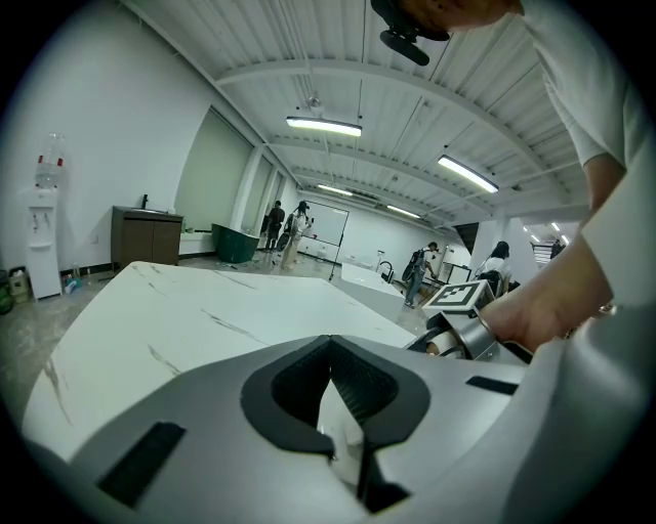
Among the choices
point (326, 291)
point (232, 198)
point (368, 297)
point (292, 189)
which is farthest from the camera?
point (292, 189)

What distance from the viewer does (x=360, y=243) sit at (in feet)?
16.072

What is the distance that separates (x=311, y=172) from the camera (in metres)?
4.404

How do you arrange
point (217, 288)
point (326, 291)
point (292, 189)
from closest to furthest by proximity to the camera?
point (217, 288)
point (326, 291)
point (292, 189)

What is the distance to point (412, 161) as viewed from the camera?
265.9 cm

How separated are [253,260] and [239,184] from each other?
6.335 feet

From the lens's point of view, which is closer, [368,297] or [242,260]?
[368,297]

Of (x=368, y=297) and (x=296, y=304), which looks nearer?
(x=296, y=304)

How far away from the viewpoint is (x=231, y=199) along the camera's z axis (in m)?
3.205

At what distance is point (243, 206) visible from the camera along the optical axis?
3.514 m

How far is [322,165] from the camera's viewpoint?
4006 millimetres

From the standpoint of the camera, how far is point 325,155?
11.149 ft

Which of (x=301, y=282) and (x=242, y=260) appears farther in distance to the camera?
(x=242, y=260)

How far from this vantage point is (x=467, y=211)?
11.750 ft

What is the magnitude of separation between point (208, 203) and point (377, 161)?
367.4 centimetres

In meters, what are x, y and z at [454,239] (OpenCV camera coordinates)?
(4.635, -0.769, 4.713)

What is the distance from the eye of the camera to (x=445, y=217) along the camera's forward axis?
4.365 metres

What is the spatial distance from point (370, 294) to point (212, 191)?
3.484 meters

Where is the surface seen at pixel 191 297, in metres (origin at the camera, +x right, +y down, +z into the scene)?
(-0.298, 0.080, 0.268)

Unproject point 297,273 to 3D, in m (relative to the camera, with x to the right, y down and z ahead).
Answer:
(-0.725, 0.310, 3.661)

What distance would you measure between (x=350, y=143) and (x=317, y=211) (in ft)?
5.808

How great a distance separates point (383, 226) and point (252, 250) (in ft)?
12.802

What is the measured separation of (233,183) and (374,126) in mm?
3207
